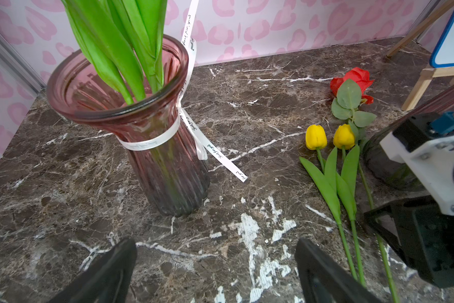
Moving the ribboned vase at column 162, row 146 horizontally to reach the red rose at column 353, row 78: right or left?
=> right
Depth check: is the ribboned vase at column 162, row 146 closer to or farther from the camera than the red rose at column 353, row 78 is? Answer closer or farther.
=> closer
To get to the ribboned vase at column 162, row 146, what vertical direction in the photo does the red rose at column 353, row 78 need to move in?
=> down
